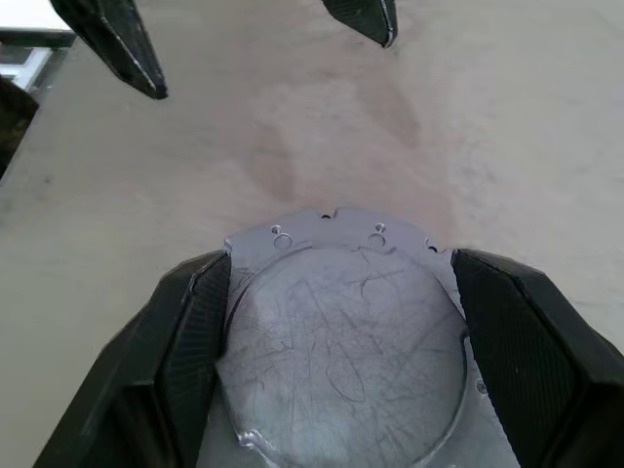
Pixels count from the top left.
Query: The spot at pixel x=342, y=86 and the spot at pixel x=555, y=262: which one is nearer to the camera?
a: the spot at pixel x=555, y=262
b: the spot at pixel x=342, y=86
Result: a
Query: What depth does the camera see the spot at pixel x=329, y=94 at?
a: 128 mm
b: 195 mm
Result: b
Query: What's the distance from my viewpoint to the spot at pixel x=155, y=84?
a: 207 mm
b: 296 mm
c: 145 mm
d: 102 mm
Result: d
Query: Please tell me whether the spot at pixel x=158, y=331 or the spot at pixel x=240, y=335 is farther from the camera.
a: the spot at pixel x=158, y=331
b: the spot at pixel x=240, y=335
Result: b
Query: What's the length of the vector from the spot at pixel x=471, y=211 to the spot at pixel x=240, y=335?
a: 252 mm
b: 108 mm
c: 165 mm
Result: b
